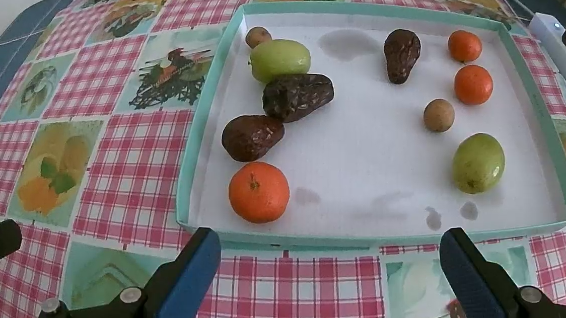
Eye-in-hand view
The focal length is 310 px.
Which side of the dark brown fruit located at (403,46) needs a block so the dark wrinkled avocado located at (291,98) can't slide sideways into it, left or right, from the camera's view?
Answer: left
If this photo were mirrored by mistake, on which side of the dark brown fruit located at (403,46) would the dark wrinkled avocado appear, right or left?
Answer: right
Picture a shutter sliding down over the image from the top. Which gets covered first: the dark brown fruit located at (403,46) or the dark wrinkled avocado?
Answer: the dark brown fruit
